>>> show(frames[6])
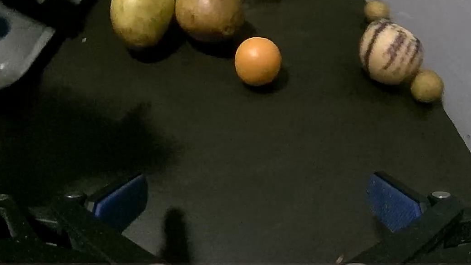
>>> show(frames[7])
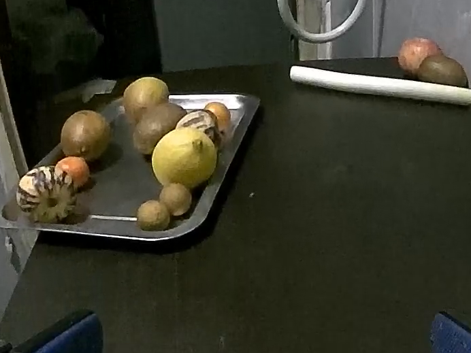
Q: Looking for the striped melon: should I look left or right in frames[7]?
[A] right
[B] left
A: B
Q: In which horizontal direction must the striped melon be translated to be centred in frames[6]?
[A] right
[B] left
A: B
